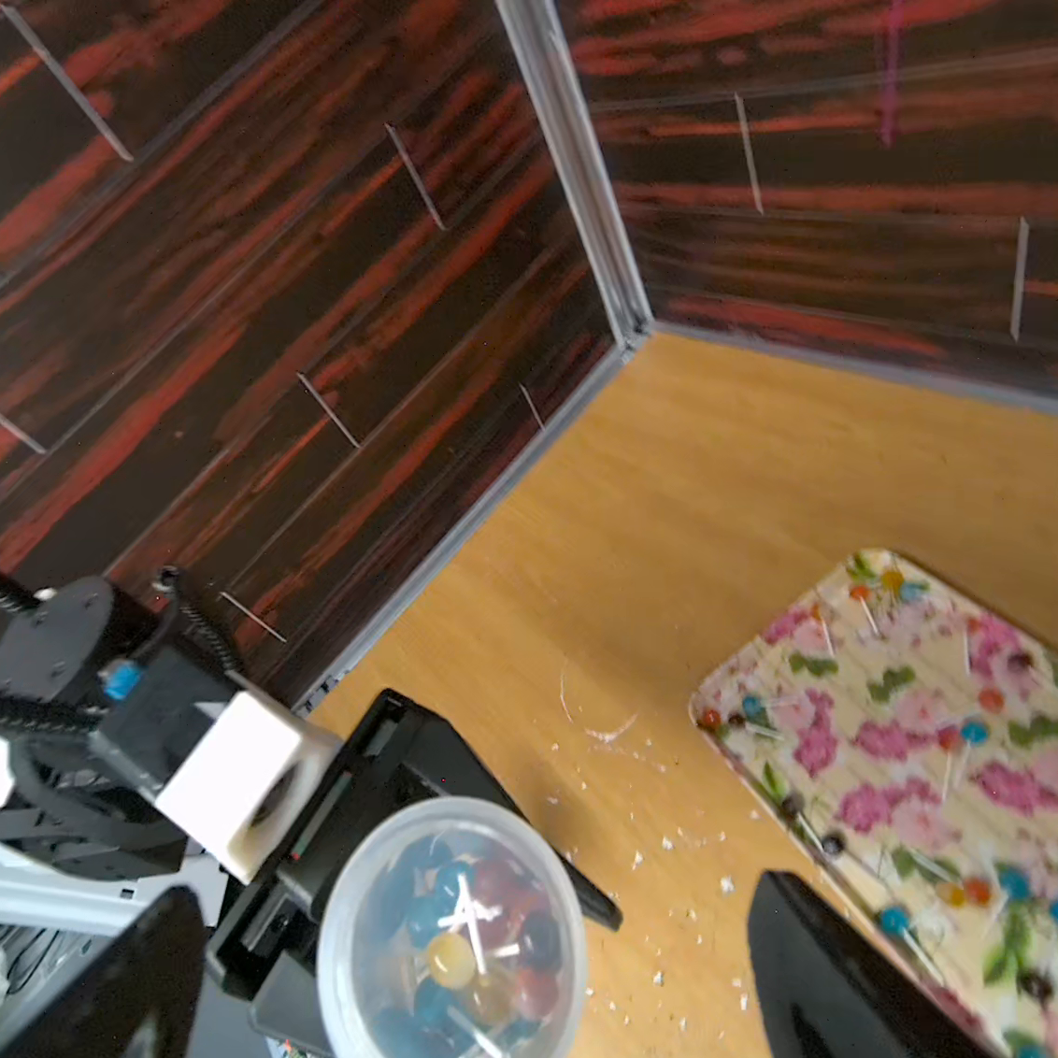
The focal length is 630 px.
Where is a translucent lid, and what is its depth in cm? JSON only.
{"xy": [451, 940], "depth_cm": 13.6}
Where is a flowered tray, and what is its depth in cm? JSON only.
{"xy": [1007, 811], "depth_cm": 40.6}
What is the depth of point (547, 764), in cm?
58.4
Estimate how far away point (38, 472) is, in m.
0.584
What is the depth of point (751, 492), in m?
0.643
